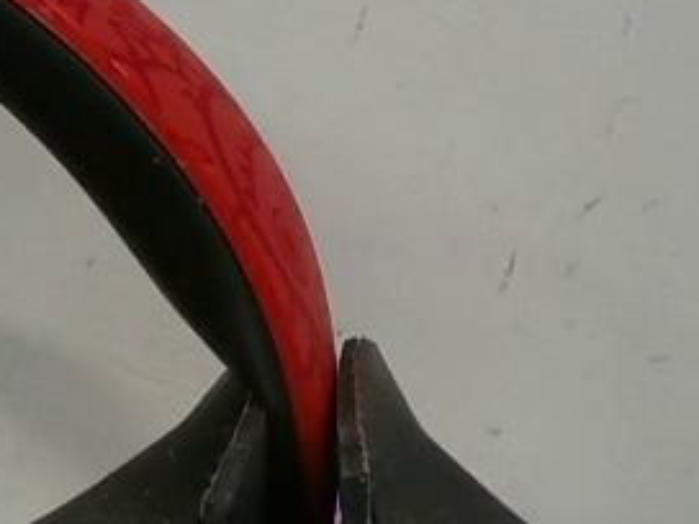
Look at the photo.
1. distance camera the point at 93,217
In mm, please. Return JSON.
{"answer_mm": 320}
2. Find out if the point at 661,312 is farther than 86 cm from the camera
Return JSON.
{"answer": false}
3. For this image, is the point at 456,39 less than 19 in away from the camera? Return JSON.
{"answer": true}
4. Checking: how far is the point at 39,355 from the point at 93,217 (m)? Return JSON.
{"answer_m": 0.047}
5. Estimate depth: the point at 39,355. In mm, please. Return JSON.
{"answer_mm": 305}
